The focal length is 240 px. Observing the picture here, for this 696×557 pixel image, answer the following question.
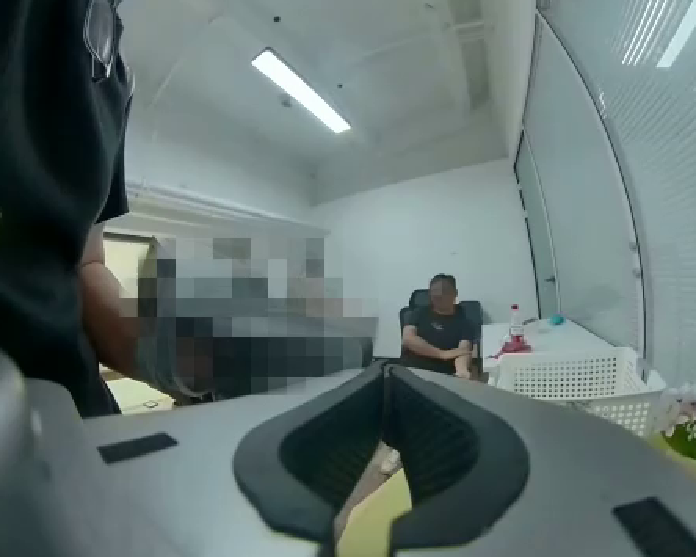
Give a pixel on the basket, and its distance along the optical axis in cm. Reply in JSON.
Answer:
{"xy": [571, 378], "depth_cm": 44.6}

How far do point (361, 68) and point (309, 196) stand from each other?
7.478 feet

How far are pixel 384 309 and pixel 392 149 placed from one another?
238.0 centimetres

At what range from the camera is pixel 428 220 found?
292.1 cm

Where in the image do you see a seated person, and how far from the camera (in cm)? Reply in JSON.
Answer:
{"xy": [441, 325], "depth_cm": 156.3}

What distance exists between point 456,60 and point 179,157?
3.185 meters

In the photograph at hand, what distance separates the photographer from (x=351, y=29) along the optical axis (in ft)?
4.965

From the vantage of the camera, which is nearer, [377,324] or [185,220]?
[185,220]

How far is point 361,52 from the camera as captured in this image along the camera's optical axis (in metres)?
1.803

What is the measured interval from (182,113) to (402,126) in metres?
2.945

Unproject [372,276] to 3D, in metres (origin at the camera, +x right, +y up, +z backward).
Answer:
(0.347, 0.019, -3.403)

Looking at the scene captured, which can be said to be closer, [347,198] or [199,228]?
[199,228]

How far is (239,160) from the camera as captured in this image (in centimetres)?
279.3

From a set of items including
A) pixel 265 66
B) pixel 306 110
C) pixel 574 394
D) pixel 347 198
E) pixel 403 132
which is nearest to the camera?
pixel 574 394

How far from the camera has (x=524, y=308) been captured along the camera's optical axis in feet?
7.644

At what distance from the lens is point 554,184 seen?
1.127 meters

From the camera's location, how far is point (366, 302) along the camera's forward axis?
3473mm

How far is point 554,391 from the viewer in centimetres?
47.1

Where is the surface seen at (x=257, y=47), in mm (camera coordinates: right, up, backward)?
(-972, 2142, -1619)
